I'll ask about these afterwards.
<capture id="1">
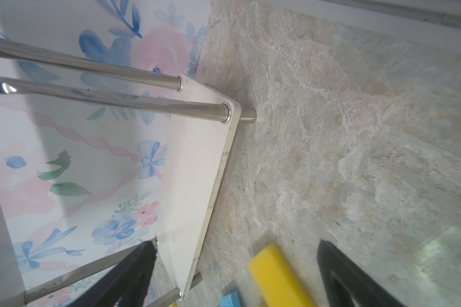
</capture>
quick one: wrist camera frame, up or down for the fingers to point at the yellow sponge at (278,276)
Down in the wrist-cam view.
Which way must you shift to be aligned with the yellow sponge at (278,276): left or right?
I'd say right.
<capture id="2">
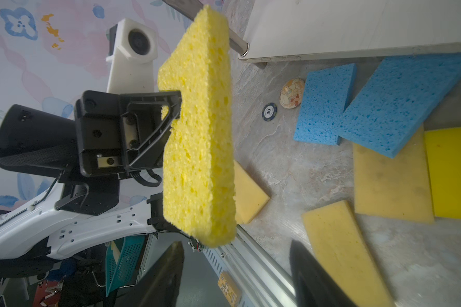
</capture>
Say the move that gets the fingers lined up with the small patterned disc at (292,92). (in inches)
Move the gripper 4.6 in right and 1.2 in up.
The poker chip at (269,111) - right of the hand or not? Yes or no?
yes
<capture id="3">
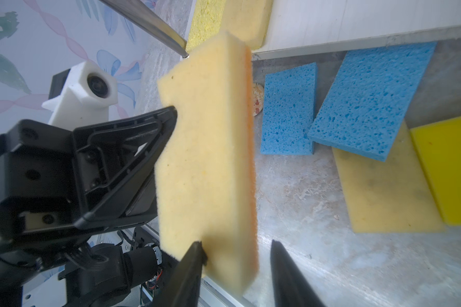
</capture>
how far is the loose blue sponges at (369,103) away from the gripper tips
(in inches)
About 7.5 in straight-line.
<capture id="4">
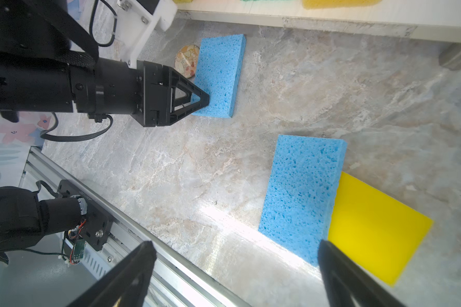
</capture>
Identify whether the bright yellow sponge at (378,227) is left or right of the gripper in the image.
right
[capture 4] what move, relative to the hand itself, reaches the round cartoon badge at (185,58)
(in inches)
That's 3.4 in left, 3.4 in up and 11.3 in forward.
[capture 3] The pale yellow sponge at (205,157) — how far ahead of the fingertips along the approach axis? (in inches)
0.7 in forward.
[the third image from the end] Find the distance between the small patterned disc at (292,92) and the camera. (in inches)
It's 13.6 in away.
